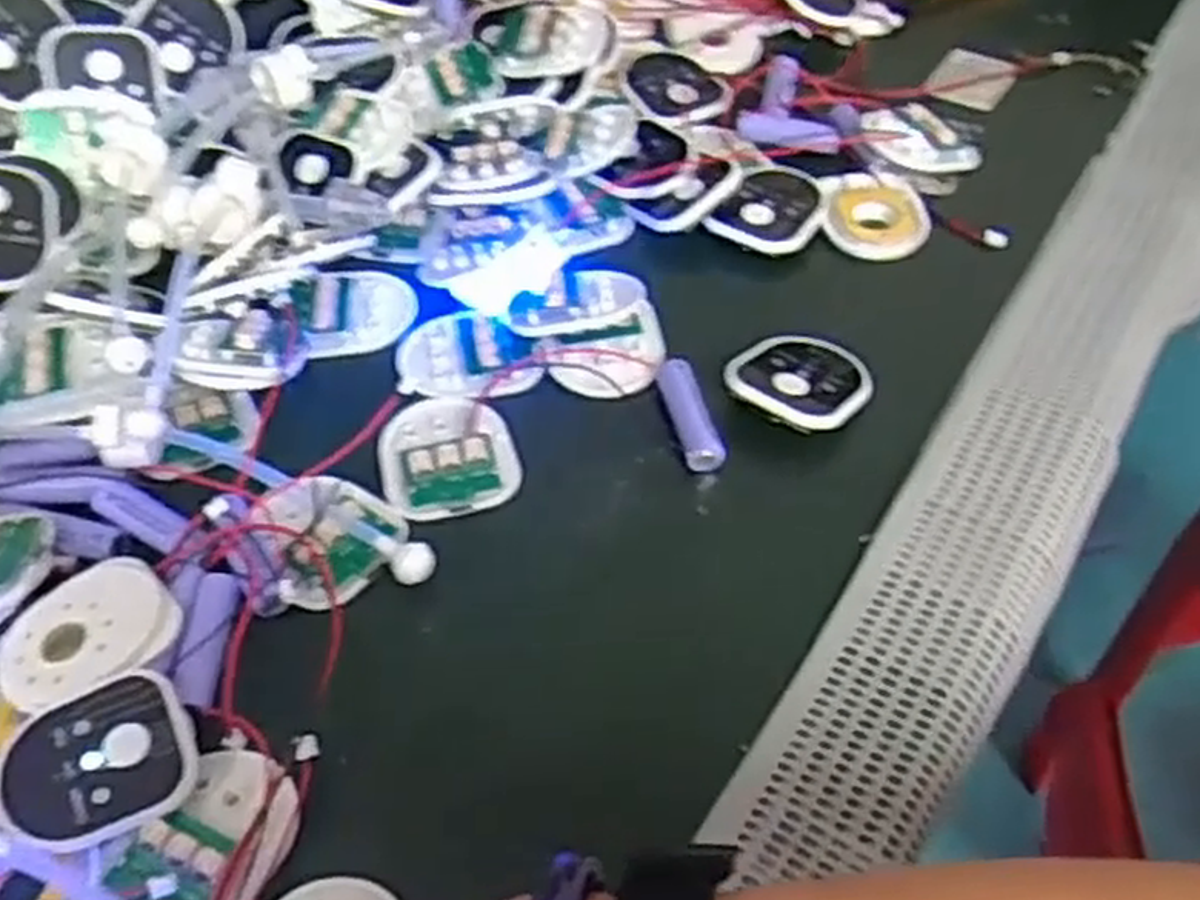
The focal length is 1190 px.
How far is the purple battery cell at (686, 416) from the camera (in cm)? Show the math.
Edges: (669, 358), (712, 473)
Physical span ≈ 4.9 cm
Span in the image = √((712 - 669)² + (473 - 358)²) = 123 px
Distance = focal length × physical span / span in the image = 1190 × 4.9 / 123 = 47.4 cm
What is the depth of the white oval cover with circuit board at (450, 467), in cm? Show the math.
Edges: (376, 459), (520, 459)
Physical span ≈ 5.6 cm
Span in the image = 520 - 376 = 144 px
Distance = focal length × physical span / span in the image = 1190 × 5.6 / 144 = 46.3 cm
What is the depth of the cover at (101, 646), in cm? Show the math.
Edges: (0, 690), (177, 602)
Physical span ≈ 6.7 cm
Span in the image = √((177 - 0)² + (690 - 602)²) = 198 px
Distance = focal length × physical span / span in the image = 1190 × 6.7 / 198 = 40.3 cm
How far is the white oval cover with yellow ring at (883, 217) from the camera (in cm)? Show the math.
Edges: (821, 221), (932, 221)
Physical span ≈ 5.2 cm
Span in the image = 932 - 821 = 111 px
Distance = focal length × physical span / span in the image = 1190 × 5.2 / 111 = 55.7 cm
